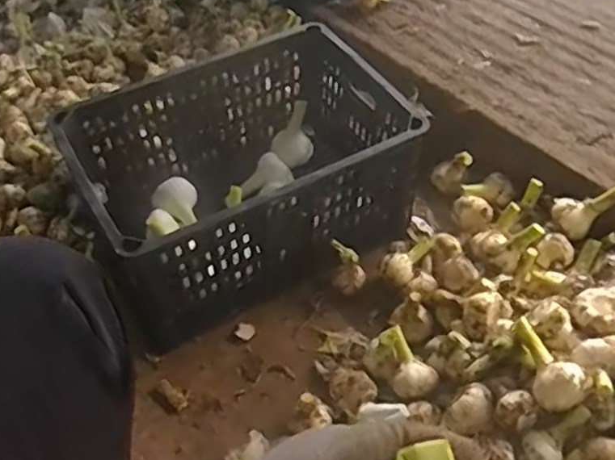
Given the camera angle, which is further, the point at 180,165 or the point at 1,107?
the point at 1,107

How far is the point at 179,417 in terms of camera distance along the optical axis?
81.0cm

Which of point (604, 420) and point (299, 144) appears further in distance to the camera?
point (299, 144)

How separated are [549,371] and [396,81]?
0.648 meters

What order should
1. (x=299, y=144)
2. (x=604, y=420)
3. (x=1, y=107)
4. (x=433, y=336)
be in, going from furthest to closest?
(x=1, y=107) → (x=299, y=144) → (x=433, y=336) → (x=604, y=420)

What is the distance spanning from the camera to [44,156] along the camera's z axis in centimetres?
106.9

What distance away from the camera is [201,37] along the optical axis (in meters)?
1.375

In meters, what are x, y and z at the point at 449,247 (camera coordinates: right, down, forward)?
(0.212, 0.026, 0.919)

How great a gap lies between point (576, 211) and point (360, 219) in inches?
12.98

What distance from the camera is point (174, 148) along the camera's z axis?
1057mm

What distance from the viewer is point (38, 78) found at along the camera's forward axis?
4.240 feet

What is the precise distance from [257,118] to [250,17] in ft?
1.093

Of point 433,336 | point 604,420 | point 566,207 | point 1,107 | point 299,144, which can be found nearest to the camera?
point 604,420

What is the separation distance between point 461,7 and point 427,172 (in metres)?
0.470

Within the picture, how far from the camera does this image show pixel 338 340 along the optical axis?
0.883 m

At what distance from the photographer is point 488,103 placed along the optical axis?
1.089m

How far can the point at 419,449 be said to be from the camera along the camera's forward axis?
0.314m

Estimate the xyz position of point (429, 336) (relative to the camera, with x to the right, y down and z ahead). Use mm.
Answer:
(171, 150, 864)

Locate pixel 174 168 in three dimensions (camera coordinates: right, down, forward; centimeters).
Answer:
(-23.2, -10.8, 107.7)

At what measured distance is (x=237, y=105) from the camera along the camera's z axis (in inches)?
41.60

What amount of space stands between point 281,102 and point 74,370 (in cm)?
77.6

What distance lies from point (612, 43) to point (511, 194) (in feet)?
1.526
